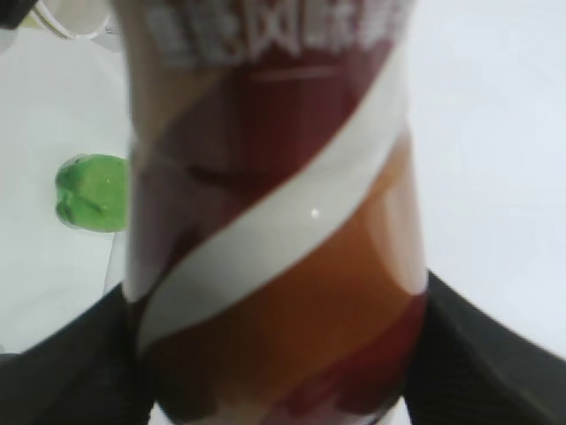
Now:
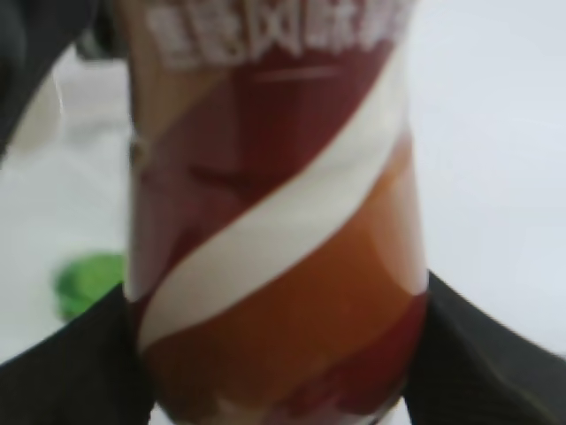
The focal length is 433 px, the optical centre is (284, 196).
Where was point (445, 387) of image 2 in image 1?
on the gripper
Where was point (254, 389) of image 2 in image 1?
moved
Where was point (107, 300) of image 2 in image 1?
on the gripper
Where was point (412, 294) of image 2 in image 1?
on the gripper
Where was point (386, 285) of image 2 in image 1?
on the gripper
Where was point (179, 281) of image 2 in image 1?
moved
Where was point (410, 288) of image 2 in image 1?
on the gripper
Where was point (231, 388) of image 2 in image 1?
moved
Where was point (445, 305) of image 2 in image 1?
on the gripper
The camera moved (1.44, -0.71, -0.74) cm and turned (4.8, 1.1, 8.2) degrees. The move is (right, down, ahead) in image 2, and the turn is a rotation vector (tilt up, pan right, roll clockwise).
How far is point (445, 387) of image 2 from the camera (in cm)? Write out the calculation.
In image 1: it moves with the camera, so can't triangulate
Depth by eye ≈ 8.2 cm
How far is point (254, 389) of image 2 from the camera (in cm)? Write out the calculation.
In image 1: it moved, so can't triangulate
Depth by eye ≈ 7.5 cm
